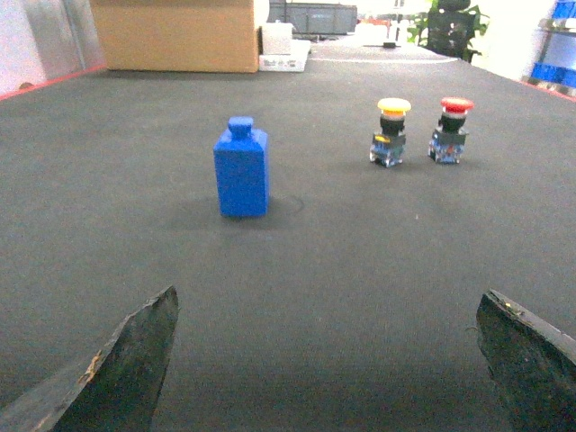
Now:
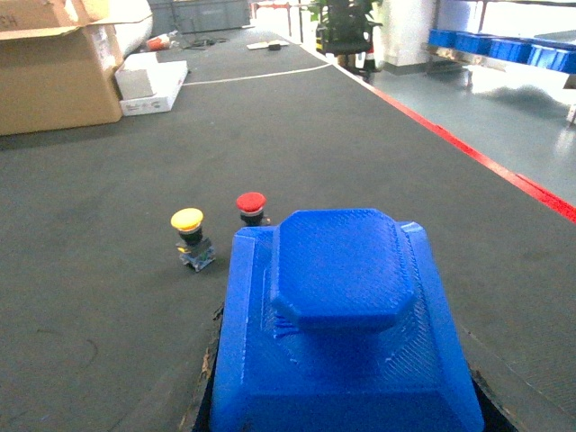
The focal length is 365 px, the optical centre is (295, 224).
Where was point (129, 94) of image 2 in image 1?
[269, 50]
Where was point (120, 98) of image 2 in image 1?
[260, 52]
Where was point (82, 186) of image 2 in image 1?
[238, 105]
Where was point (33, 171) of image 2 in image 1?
[188, 92]
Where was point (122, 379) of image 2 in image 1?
[340, 226]
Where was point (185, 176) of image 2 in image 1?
[339, 110]
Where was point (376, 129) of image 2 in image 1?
[530, 103]
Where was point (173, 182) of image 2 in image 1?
[328, 112]
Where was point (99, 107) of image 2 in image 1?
[243, 55]
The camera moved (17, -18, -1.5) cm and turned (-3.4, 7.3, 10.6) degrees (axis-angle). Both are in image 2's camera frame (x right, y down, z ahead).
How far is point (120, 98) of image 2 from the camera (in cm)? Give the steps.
Match in image 1: (260, 52)
Lens distortion: small
Without the rotation = (260, 52) rotated by (3.4, -7.3, -10.6) degrees = (175, 34)
Parallax in y = 34 - 98 = -64 px
Pixels from centre = 34 - 224 = -190 px
Depth = (focal length * move down - pixels from centre * move ahead) / parallax = (365 * (-18) - (-190) * (-1.5)) / (-64) = (-6570 - 285) / (-64) = -6855 / (-64) = 107.1 cm
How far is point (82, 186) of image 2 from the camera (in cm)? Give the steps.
Match in image 1: (238, 105)
Lens distortion: small
Without the rotation = (238, 105) rotated by (3.4, -7.3, -10.6) degrees = (163, 94)
Parallax in y = 94 - 186 = -92 px
Pixels from centre = 94 - 224 = -130 px
Depth = (focal length * move down - pixels from centre * move ahead) / parallax = (365 * (-18) - (-130) * (-1.5)) / (-92) = (-6570 - 195) / (-92) = -6765 / (-92) = 73.5 cm
